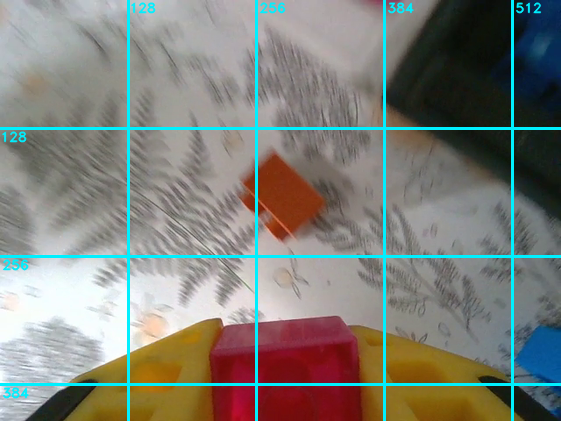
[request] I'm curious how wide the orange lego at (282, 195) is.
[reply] Somewhere near 3.2 cm.
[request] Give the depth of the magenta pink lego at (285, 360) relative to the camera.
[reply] 7.0 cm, roughly.
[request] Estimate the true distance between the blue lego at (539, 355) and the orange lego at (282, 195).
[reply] Approximately 12.1 cm.
